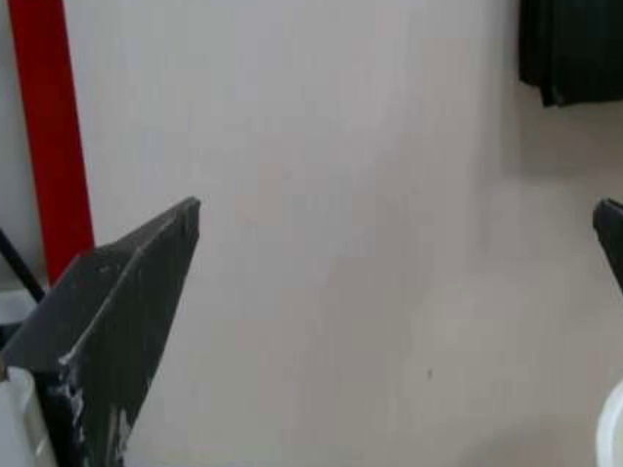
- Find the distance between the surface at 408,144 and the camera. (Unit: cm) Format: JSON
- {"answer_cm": 45.4}
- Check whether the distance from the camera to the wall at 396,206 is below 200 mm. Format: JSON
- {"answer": false}
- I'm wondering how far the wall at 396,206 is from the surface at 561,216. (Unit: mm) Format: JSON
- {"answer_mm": 163}
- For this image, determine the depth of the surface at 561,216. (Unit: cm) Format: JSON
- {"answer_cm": 45.0}
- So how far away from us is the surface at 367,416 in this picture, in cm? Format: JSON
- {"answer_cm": 54.6}
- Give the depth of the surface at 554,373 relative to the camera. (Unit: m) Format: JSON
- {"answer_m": 0.498}
